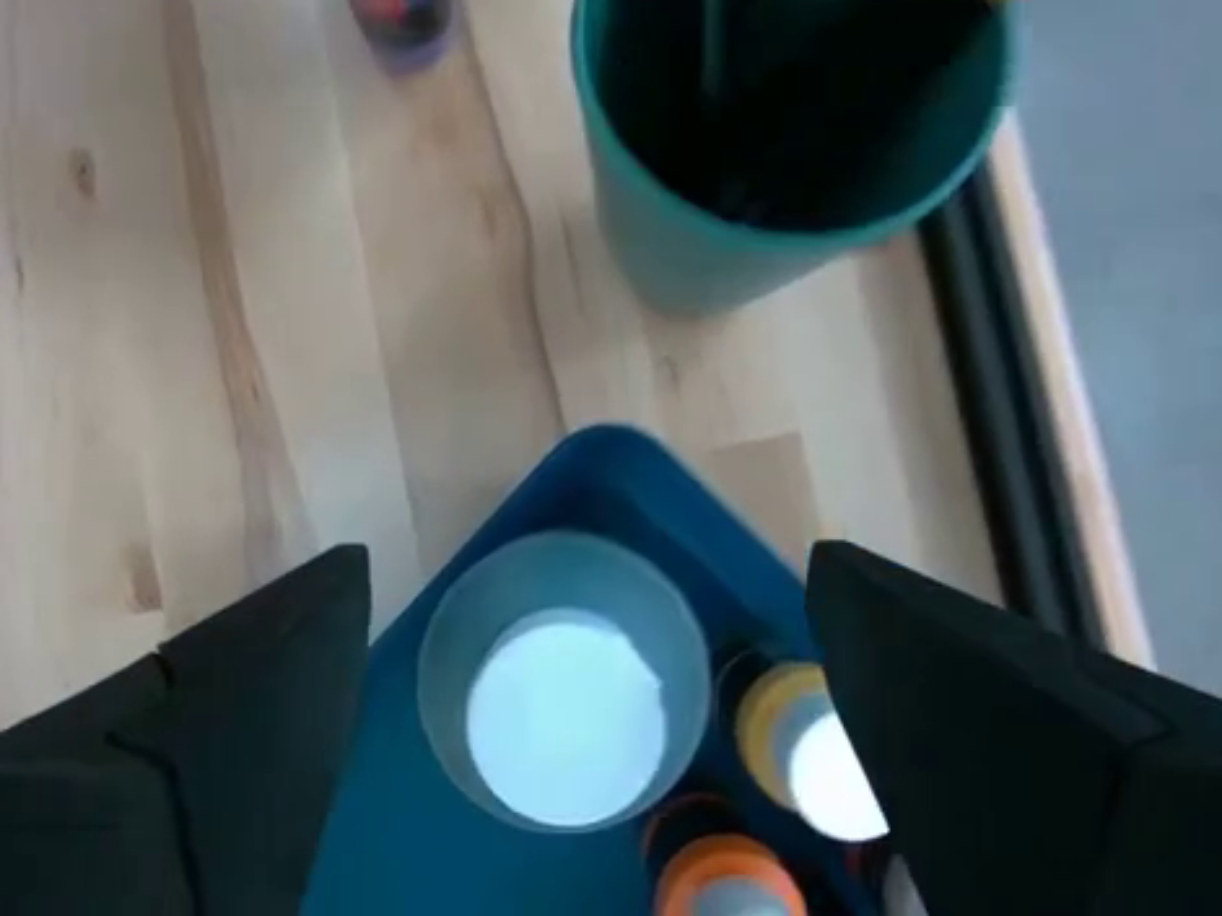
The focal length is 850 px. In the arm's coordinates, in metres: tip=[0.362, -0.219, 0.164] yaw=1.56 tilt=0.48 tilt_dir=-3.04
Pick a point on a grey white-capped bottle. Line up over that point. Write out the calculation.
Grey white-capped bottle: pixel (566, 683)
Where the gripper would land: (606, 582)
Gap right in the picture ≈ -0.007 m
Gap up in the picture ≈ -0.012 m
Picture right, in the arm's axes = (cos(yaw), sin(yaw)) = (cos(1.56), sin(1.56)) = (0.011, 1.000)
Picture up, in the arm's axes = (-sin(yaw), cos(yaw)) = (-1.000, 0.011)
Move = gap right · picture right + gap up · picture up = -0.007 · (0.011, 1.000) + (-0.012) · (-1.000, 0.011) = (0.012, -0.007) m
Target = tip + move = (0.362, -0.219) + (0.012, -0.007) = (0.374, -0.226) m
Distance to move = √(0.012² + (-0.007)²) = 0.014 m
Lined up already (within 0.02 m)? 0.014 < 0.02, so yes
